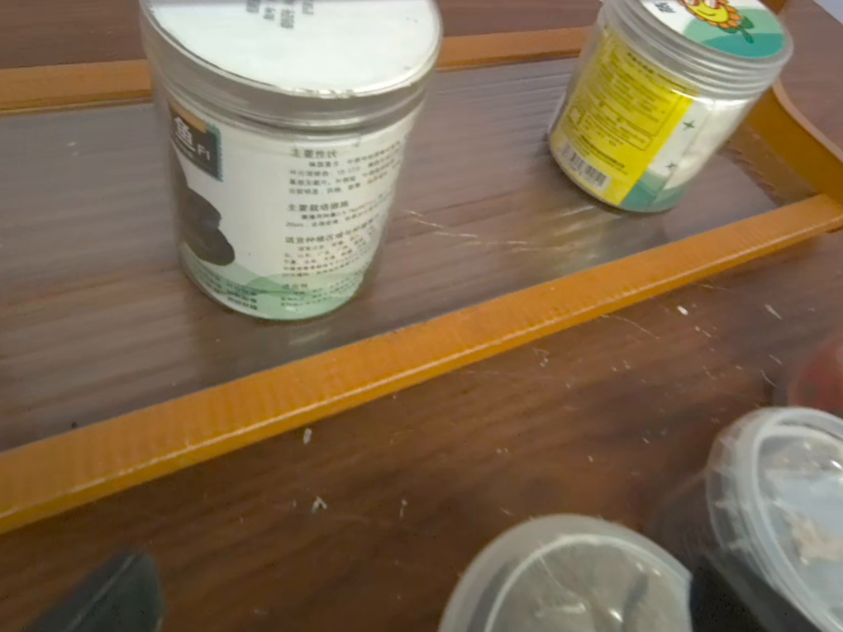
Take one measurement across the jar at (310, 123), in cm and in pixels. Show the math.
Real size ≈ 7.2 cm
Endpoints: (168, 123), (412, 123)
Size in the image = 412 − 168 = 244 px
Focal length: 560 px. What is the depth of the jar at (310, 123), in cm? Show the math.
Depth = focal length × real size ÷ size in the image = 560 × 7.2 ÷ 244 = 16.5 cm
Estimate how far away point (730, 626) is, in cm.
7.8
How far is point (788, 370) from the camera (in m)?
0.271
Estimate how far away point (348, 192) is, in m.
0.173
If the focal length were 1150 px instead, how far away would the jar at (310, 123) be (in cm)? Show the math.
Depth = focal length × real size ÷ size in the image = 1150 × 7.2 ÷ 244 = 33.9 cm
